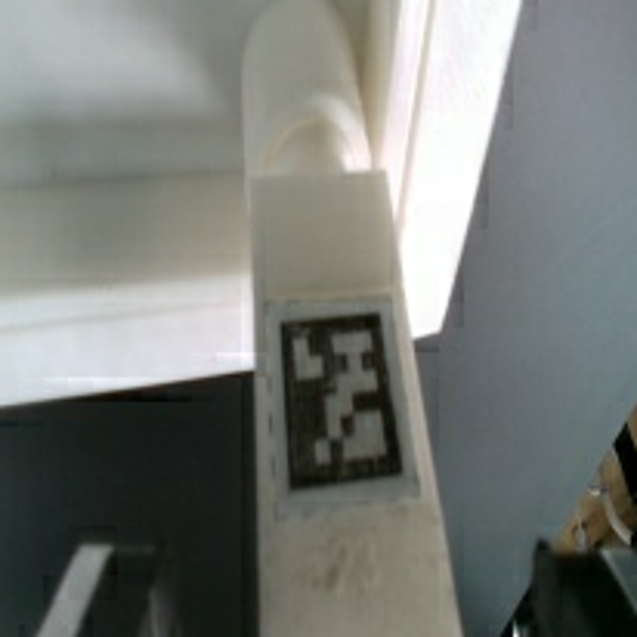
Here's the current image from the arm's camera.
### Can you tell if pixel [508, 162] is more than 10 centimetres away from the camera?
yes

